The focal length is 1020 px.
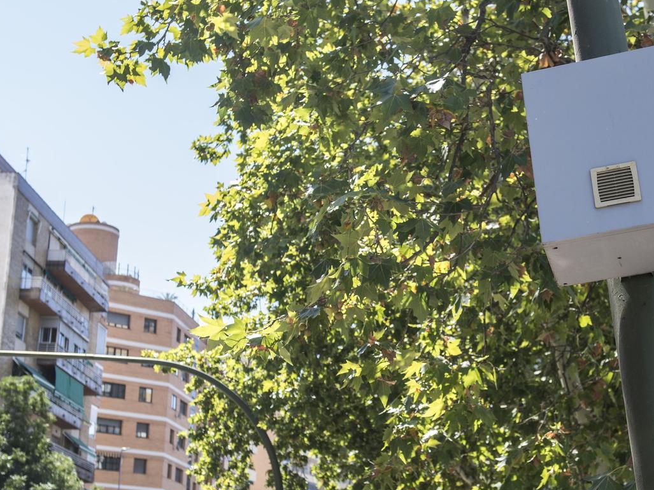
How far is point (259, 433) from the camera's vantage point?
19700 millimetres

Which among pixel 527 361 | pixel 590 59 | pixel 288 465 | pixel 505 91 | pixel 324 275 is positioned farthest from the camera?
pixel 288 465

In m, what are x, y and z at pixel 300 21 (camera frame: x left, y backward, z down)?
(0.19, -7.52, -1.63)

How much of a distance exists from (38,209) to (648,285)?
5565 cm

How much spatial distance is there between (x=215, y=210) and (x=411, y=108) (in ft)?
34.3

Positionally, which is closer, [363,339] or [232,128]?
[363,339]

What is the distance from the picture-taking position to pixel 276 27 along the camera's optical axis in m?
6.98

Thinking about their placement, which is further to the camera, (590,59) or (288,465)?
(288,465)

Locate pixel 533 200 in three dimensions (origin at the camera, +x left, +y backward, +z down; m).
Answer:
(-1.61, -7.84, -0.35)

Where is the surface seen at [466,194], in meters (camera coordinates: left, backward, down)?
(-1.05, -7.59, -0.38)

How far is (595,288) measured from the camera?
26.2 feet

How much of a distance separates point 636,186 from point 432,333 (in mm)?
4590

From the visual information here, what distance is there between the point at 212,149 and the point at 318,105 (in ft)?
30.7

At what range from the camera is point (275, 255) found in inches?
326

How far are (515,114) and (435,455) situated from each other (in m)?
2.55

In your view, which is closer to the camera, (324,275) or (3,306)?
(324,275)

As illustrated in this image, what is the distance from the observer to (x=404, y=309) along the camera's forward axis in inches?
338

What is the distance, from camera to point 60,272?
5941 cm

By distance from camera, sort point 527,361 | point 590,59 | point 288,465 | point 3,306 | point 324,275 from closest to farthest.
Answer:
point 590,59 < point 324,275 < point 527,361 < point 288,465 < point 3,306

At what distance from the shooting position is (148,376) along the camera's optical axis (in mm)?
79974

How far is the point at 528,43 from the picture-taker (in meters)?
7.56

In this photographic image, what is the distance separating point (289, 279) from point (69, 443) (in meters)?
50.3

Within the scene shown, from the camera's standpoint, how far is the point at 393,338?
8.28 m
